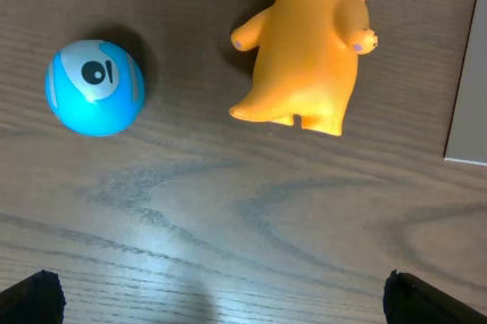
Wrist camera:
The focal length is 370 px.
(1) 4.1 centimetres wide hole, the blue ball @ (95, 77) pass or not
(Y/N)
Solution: N
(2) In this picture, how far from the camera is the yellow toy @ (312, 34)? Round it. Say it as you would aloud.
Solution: twenty centimetres
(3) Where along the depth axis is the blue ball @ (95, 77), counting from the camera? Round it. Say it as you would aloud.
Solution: twenty centimetres
